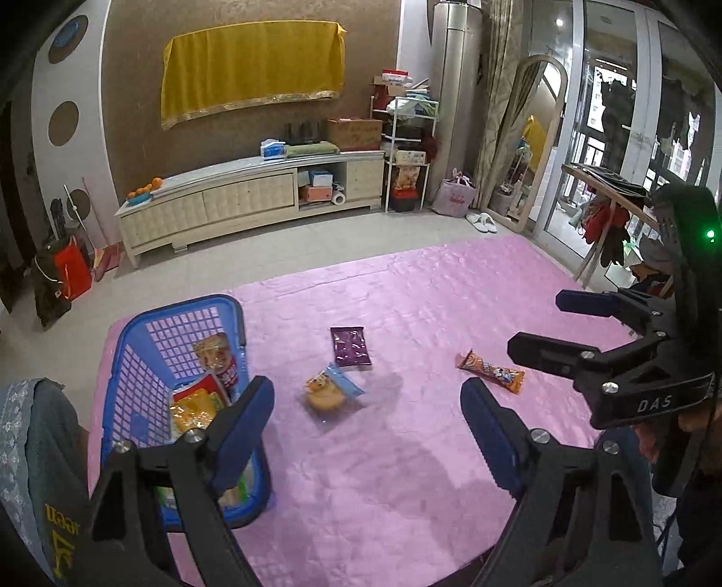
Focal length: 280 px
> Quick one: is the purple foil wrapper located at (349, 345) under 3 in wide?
yep
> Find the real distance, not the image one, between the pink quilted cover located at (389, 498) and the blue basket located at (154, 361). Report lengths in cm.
34 cm
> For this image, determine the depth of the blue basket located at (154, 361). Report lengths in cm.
29 cm
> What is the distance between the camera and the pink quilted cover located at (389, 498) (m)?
0.25 m
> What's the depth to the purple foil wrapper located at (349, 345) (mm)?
410 mm
